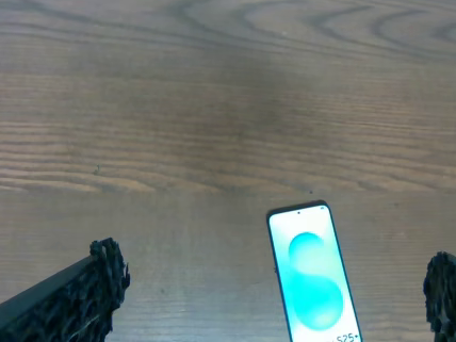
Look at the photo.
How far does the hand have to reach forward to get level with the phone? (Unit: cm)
22.5 cm
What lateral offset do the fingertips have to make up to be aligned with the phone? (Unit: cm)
right 3.6 cm
